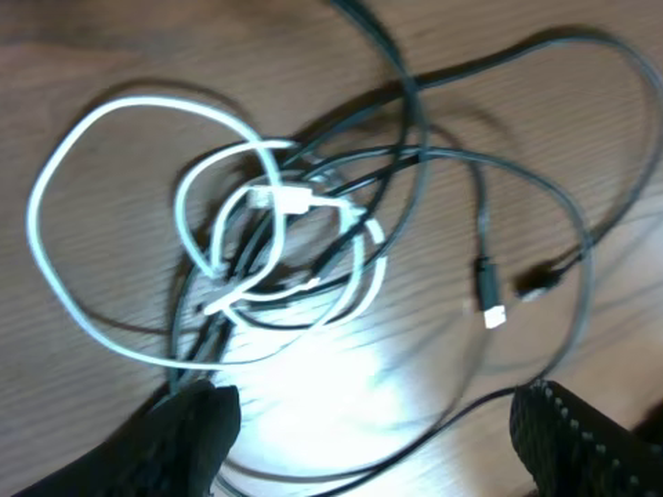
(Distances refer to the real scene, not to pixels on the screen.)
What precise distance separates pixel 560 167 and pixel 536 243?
0.051 meters

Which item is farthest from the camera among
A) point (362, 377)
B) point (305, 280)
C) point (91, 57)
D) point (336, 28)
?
point (362, 377)

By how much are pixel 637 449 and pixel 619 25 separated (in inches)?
11.40

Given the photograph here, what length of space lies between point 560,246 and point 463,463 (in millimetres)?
173

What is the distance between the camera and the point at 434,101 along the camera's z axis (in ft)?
0.774

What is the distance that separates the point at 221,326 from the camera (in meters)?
0.234

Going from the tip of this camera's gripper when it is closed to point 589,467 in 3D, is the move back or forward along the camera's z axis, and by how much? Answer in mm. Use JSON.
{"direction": "back", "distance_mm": 28}

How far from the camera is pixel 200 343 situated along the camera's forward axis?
23.4 centimetres

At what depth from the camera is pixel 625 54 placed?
26.6 centimetres

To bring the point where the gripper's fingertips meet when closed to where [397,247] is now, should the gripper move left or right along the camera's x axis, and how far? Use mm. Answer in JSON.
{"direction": "right", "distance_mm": 29}

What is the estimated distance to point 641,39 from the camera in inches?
10.50

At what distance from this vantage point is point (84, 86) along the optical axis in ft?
0.622

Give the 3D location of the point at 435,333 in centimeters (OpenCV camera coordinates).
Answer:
(6.7, 5.4, 28.0)

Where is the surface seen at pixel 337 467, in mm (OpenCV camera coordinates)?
(4, 139, 285)

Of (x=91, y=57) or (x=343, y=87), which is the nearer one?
(x=91, y=57)

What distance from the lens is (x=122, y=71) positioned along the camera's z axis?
192 millimetres

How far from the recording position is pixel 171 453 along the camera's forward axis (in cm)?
7.6

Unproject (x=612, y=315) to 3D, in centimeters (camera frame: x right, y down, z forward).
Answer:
(22.1, 5.3, 33.0)

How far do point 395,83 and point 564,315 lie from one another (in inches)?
8.26

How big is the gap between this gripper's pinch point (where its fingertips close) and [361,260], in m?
0.146

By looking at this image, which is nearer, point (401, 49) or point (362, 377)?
point (401, 49)

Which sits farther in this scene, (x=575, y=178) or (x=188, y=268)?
(x=575, y=178)

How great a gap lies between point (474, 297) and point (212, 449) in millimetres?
221

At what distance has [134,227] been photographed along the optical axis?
0.689ft

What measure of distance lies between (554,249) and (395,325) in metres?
0.124

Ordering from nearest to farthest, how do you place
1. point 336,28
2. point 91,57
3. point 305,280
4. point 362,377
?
1. point 91,57
2. point 336,28
3. point 305,280
4. point 362,377

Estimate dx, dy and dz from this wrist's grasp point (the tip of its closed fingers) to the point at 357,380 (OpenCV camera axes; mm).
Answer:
(7, 46, 177)
